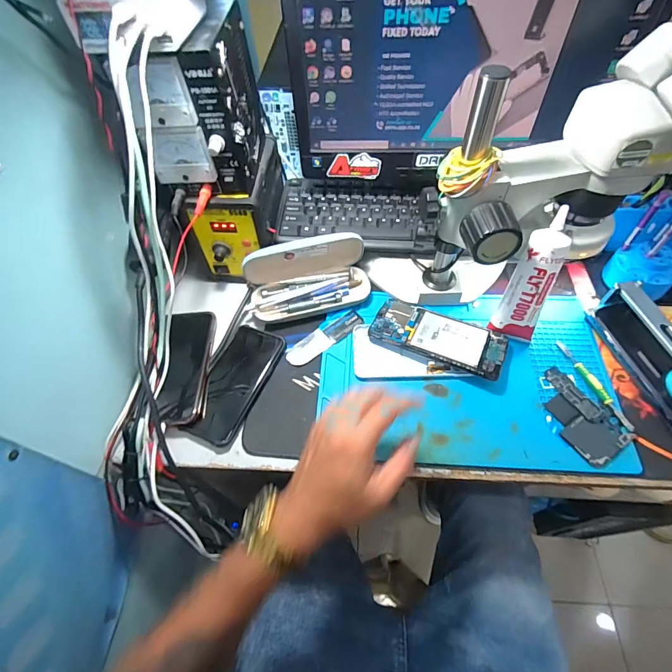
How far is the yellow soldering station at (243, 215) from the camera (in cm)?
52.5
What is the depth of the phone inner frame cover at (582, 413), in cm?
42.1
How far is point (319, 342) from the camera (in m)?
0.488
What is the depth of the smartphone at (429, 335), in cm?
47.1
